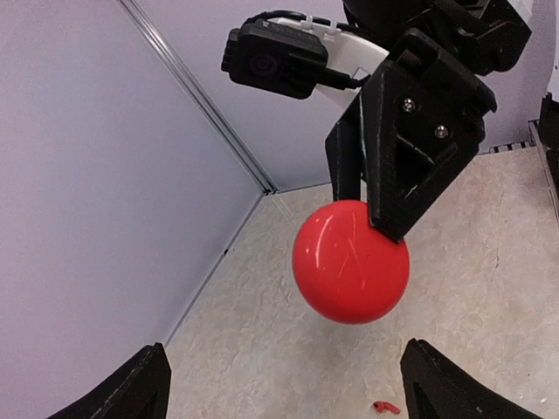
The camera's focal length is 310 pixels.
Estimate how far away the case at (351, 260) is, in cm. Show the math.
Actual span ≈ 3.9 cm
Edge pixels: (309, 305), (379, 233)
Span in pixels = √((379 - 309)² + (305 - 233)²) = 100 px
Distance from the camera = focal length × actual span / span in pixels = 310 × 3.9 / 100 = 12.1 cm
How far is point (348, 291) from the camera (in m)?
0.110
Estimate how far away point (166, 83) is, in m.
0.731
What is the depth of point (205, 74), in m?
0.747
